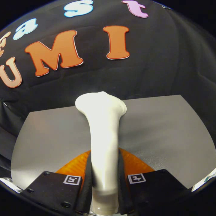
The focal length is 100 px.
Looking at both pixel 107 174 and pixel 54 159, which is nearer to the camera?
pixel 107 174

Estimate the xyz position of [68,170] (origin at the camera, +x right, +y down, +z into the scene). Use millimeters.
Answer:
(-41, 74, 75)

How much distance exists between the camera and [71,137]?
0.614 feet

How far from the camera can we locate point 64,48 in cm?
49.3

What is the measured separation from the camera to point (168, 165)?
0.384ft

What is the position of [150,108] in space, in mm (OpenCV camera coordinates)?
(109, 0, 233)

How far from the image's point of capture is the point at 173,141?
15.3cm

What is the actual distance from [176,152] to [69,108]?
28.6 cm

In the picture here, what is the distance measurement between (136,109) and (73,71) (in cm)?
62.2

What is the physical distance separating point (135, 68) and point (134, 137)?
749 millimetres

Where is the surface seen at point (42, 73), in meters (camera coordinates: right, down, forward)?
(-0.495, -0.311, 0.582)

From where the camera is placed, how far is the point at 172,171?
0.105m

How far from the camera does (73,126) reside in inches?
8.31

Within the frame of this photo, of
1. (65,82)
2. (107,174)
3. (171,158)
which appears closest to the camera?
(107,174)

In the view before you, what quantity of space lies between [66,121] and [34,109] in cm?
90.4

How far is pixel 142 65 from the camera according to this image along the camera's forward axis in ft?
2.397

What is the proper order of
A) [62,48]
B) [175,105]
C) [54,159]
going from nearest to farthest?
[54,159] < [175,105] < [62,48]

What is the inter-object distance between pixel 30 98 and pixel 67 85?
0.421 meters

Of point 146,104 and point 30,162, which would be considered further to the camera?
point 146,104

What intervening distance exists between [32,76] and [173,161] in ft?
3.075

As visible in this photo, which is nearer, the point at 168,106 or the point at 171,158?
the point at 171,158

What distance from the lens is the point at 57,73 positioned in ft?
2.056

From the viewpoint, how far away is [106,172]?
0.298ft
